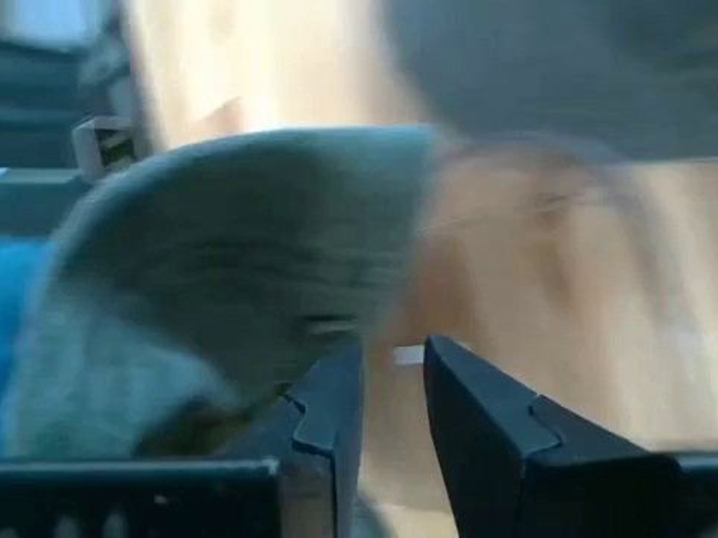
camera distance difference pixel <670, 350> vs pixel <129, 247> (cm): 6
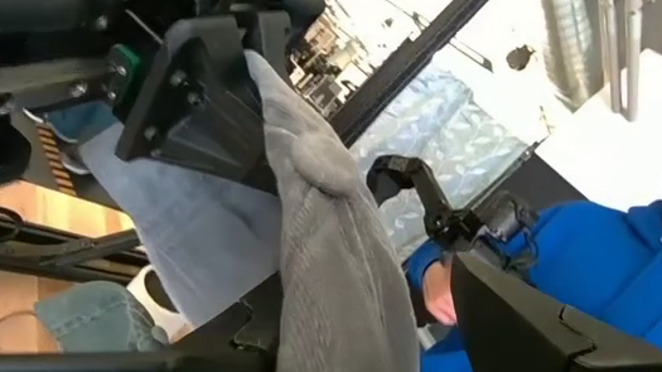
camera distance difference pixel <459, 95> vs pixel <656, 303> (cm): 179
